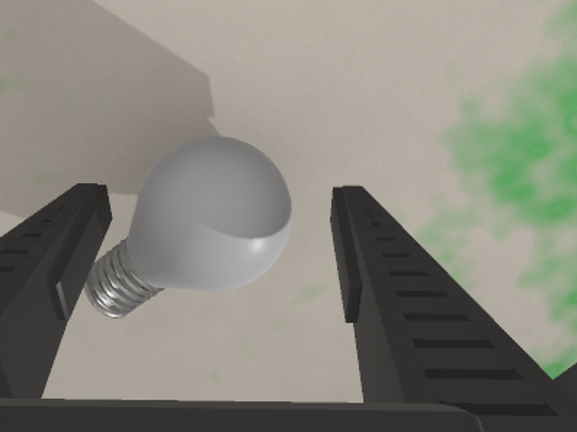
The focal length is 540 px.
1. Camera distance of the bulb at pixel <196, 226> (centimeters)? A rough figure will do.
approximately 9 centimeters
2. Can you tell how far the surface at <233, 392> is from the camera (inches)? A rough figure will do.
approximately 6 inches
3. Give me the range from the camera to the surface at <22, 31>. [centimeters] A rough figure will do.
approximately 10 centimeters
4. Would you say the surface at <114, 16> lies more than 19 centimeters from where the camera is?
no
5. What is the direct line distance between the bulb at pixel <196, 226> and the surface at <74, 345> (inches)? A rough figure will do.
approximately 3 inches
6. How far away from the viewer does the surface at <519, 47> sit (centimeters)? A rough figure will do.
approximately 11 centimeters
